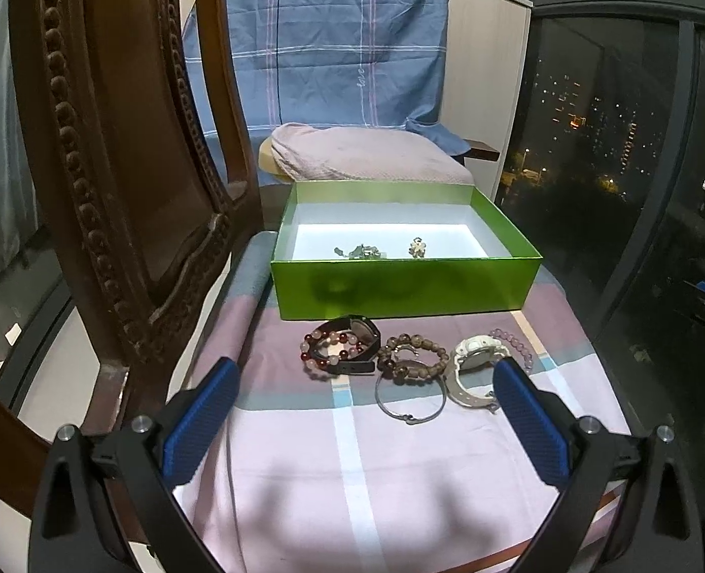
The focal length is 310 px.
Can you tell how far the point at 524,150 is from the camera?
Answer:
Around 1.056 m.
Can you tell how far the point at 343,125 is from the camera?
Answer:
Around 0.941 m.
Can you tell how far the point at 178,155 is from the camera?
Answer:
Around 0.204 m.
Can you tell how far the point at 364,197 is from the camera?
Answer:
Around 0.443 m.
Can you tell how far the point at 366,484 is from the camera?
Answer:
Around 0.186 m.
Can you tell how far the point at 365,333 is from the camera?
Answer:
Around 0.271 m.
